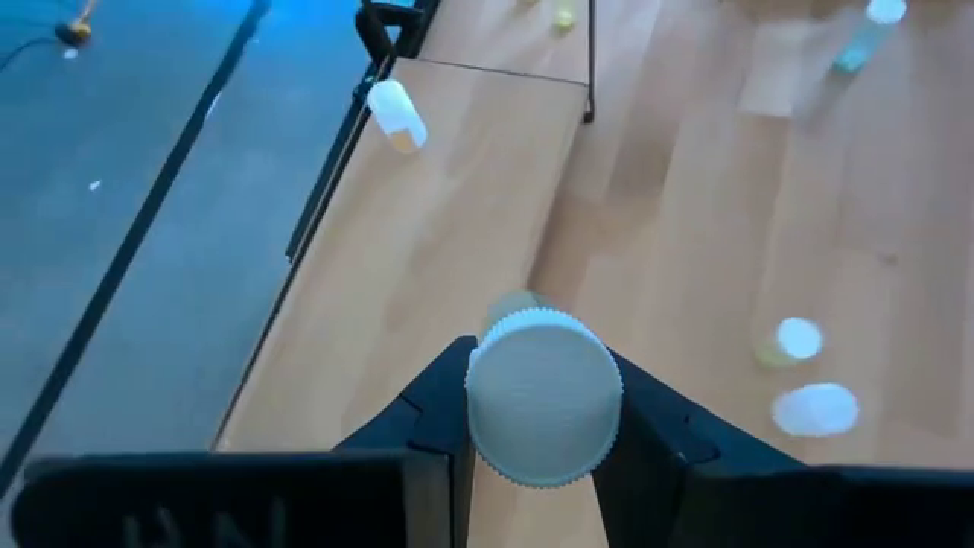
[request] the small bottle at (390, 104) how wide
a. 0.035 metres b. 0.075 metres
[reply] a
